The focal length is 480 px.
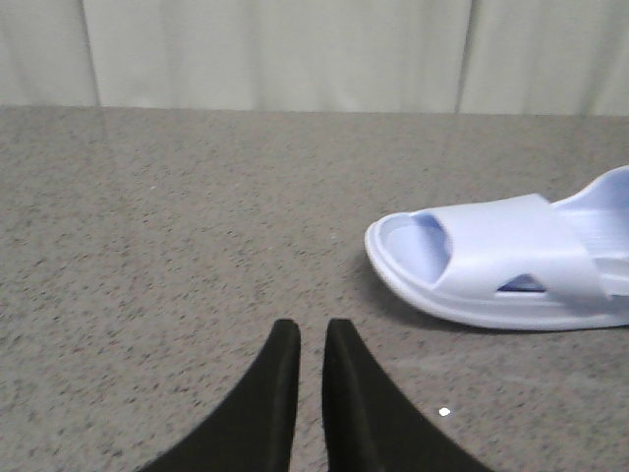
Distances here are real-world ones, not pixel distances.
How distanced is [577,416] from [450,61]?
435mm

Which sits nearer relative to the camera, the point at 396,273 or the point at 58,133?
the point at 396,273

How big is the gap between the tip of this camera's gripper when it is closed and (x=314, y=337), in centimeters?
17.6

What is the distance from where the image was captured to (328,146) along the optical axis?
0.52 m

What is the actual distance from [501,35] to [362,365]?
57.4cm

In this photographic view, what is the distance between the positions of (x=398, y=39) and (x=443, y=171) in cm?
18.1

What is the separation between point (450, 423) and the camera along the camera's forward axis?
247 mm

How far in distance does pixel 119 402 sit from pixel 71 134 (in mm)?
344

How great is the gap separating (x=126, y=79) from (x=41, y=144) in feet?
0.41

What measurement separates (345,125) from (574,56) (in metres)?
0.30

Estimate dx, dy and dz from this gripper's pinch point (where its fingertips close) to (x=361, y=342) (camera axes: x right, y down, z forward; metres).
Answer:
(0.010, -0.007, -0.016)

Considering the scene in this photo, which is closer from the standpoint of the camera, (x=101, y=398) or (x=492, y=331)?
(x=101, y=398)

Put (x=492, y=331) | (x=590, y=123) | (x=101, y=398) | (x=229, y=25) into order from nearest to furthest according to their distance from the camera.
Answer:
(x=101, y=398) < (x=492, y=331) < (x=229, y=25) < (x=590, y=123)

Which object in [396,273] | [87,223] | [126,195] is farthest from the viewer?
[126,195]

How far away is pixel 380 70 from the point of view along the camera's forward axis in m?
0.58

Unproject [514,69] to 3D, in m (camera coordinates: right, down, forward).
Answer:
(0.242, -0.179, 0.593)

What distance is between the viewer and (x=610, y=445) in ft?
0.79

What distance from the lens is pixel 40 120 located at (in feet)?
1.71

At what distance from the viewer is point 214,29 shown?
53.5cm

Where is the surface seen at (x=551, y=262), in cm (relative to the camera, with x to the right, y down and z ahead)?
(13.5, 2.6, 27.8)

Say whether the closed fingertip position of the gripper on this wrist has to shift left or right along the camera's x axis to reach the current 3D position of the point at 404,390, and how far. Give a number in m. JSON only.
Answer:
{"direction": "right", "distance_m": 0.048}

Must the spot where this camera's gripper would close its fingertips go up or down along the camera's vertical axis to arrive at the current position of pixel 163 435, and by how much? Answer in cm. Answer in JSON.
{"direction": "down", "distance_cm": 7.1}

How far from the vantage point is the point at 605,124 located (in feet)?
2.02

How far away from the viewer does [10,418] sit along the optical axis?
0.23m

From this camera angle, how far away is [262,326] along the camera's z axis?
0.29 meters

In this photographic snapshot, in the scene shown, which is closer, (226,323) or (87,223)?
(226,323)

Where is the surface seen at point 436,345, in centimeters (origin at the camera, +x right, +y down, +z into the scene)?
(7.2, 7.7, 28.8)
